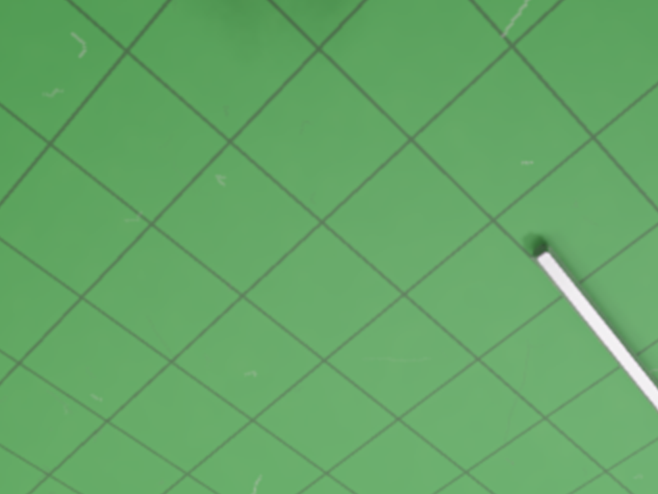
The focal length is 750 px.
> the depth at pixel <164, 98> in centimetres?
14.5 cm
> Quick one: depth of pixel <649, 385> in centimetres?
17.2 cm
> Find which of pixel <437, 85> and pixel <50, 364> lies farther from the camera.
pixel <50, 364>
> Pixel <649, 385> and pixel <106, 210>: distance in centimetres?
12.7 cm
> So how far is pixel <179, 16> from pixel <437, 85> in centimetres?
4.9 cm
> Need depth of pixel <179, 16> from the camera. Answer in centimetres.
13.8 cm
